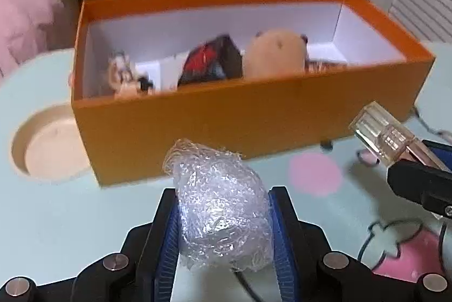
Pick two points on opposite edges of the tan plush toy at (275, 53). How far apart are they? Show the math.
Actual size ≈ 4.9 cm
Edge pixels: (244, 56), (306, 51)
Size in pixels = √((306 − 244)² + (56 − 51)²) = 62 px
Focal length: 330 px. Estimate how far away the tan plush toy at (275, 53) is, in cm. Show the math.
Distance = focal length × actual size ÷ size in pixels = 330 × 4.9 ÷ 62 = 26.1 cm
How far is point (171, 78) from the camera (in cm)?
26.4
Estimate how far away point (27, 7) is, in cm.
49.9
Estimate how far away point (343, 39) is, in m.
0.31
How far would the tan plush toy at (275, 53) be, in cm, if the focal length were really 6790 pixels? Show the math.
Distance = focal length × actual size ÷ size in pixels = 6790 × 4.9 ÷ 62 = 536.6 cm
